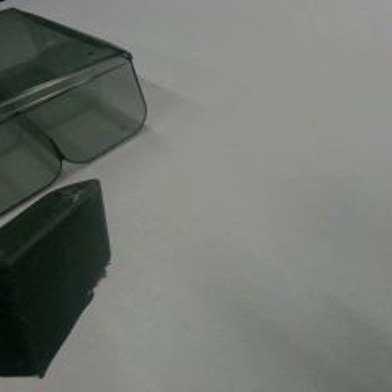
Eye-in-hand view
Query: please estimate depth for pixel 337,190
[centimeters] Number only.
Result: 16.6
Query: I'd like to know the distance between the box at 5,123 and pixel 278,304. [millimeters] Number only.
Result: 162
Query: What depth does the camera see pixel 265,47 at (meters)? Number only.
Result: 0.294
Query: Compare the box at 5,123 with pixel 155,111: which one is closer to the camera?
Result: box at 5,123
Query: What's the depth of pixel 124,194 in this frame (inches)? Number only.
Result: 7.8
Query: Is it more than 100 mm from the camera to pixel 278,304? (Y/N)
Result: Y
